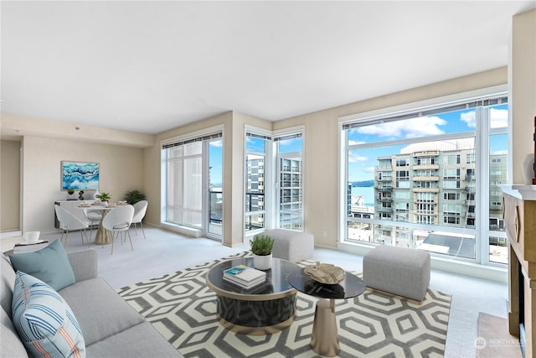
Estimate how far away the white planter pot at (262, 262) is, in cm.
228.1
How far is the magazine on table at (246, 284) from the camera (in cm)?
200.4
